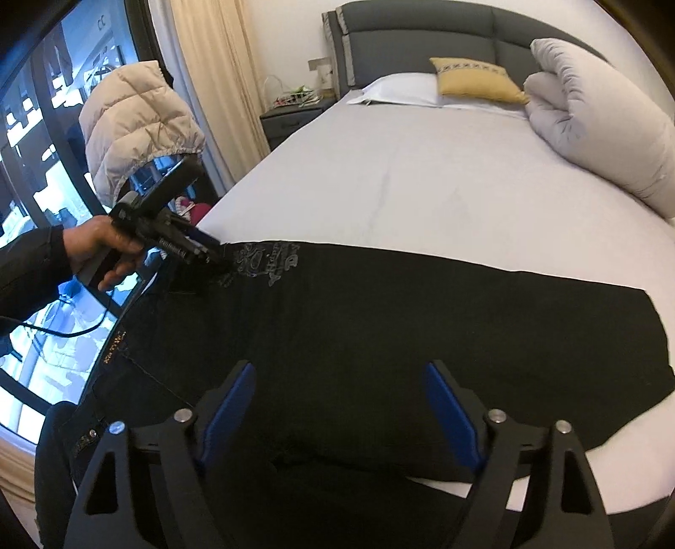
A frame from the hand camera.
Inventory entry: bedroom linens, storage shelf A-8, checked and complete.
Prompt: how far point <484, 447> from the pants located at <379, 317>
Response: 172 millimetres

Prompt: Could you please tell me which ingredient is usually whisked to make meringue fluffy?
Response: Egg whites

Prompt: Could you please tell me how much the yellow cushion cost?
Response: Sorry, the photo can't show that.

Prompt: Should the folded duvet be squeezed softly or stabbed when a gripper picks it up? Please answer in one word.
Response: Softly

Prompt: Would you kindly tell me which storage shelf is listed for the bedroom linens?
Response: The bedroom linens are listed on storage shelf A-8.

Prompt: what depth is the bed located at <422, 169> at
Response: That's 424 millimetres.

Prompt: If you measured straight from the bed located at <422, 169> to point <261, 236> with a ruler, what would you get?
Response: Roughly 311 millimetres in a straight line.

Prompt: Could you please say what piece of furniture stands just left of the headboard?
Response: A dark nightstand

